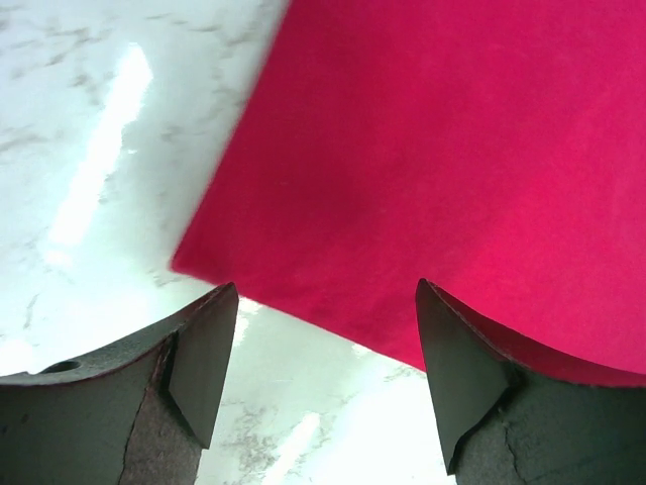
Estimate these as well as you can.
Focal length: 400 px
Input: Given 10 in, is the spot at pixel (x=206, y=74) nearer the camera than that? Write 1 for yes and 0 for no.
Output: 1
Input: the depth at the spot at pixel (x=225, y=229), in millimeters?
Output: 158 mm
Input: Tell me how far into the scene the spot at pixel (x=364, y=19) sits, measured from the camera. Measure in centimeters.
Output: 14.2 cm
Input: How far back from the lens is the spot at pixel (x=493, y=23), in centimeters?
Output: 15.5 cm
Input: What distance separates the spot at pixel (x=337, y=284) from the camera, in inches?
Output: 7.0 in
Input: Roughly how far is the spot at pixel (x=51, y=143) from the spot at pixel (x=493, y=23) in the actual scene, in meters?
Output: 0.168 m
